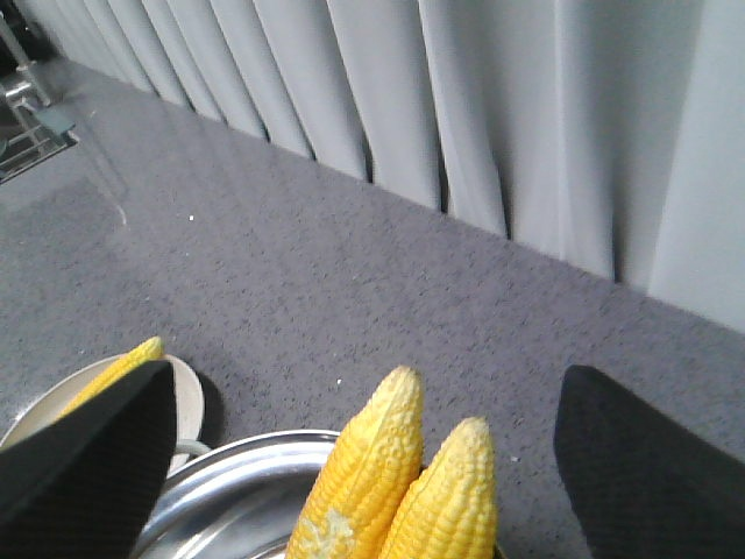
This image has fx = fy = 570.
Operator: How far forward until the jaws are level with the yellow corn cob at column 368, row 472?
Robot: 9.4 centimeters
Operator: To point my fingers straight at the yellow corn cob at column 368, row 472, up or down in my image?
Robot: down
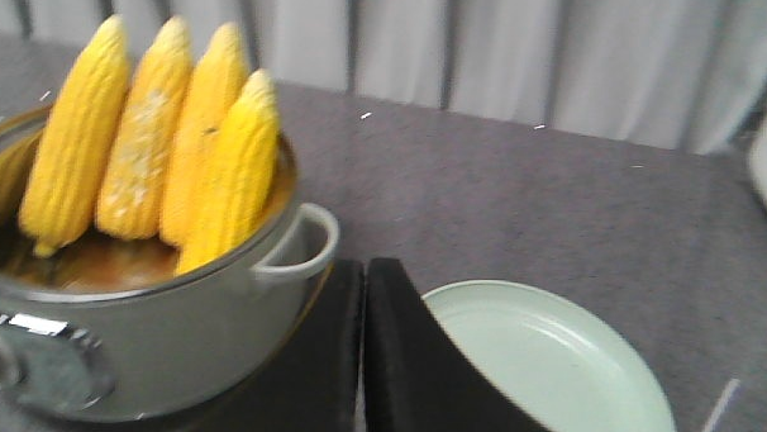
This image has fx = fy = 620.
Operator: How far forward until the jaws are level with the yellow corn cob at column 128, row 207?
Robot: 31.7 centimeters
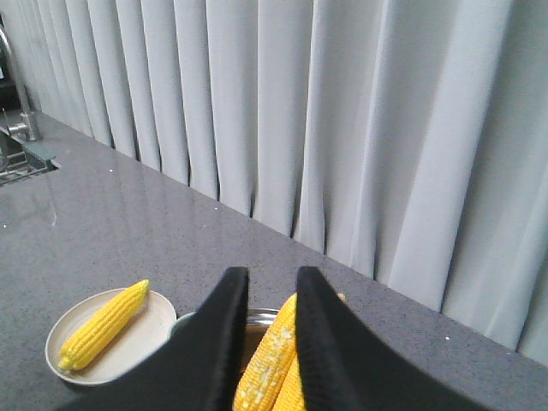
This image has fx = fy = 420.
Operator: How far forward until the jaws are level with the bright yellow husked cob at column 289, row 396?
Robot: 25.6 centimeters
